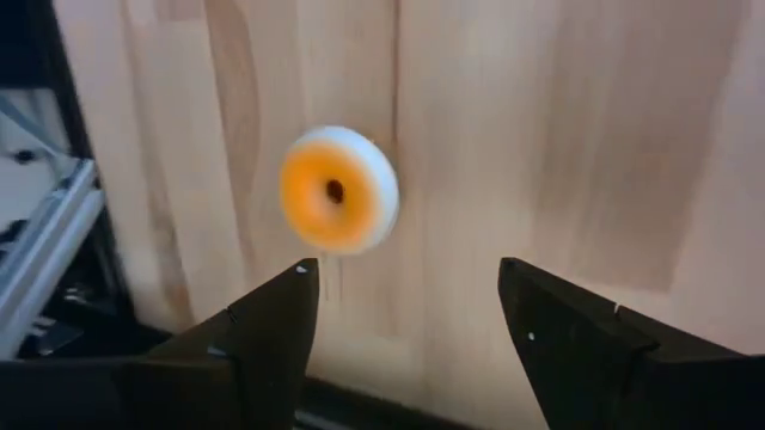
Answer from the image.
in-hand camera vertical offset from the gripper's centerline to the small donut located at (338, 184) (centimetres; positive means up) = +1.2
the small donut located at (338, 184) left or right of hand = left
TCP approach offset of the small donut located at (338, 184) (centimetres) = 5.4
